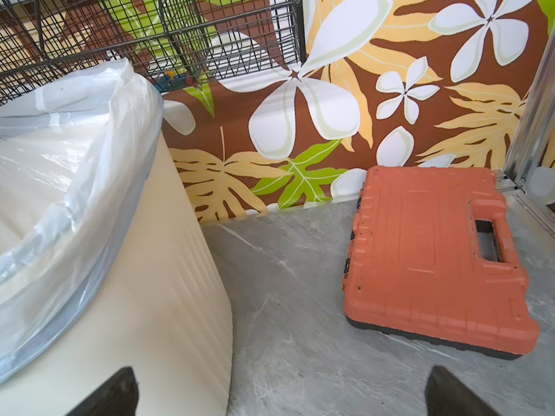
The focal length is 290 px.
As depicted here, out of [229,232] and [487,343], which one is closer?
[487,343]

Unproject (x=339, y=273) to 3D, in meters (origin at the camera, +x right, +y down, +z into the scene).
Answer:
(0.094, 0.093, 0.427)

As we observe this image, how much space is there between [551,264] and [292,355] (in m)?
0.358

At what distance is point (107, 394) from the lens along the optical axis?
0.264 ft

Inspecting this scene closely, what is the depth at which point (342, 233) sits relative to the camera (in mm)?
486

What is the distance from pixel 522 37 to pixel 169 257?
0.544 metres

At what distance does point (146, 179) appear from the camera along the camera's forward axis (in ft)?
0.617

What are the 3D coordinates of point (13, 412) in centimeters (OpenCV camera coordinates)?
(-14.8, 10.7, 15.6)

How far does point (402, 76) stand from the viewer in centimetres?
44.4

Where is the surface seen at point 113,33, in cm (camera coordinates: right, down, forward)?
(-22.3, -22.0, 39.9)

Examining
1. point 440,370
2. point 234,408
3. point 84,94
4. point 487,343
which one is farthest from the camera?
point 234,408

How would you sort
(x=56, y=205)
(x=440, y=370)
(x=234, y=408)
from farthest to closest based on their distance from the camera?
(x=234, y=408) → (x=56, y=205) → (x=440, y=370)

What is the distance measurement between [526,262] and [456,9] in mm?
332

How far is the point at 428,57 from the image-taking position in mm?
430

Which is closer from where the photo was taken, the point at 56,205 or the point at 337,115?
the point at 56,205

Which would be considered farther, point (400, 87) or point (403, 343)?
point (400, 87)

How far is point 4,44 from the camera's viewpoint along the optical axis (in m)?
0.401

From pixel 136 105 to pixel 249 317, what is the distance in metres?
0.301

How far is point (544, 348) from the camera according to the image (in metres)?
0.306

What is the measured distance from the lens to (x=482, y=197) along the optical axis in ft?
1.322

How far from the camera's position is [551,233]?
0.429 metres

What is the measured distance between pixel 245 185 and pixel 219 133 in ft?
0.352

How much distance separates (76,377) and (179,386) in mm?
99
